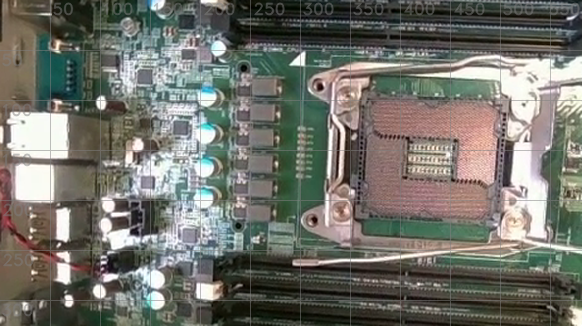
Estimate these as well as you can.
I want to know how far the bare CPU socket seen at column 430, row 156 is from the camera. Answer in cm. Approx. 20 centimeters
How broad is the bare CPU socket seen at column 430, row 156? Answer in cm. Approx. 6 centimeters
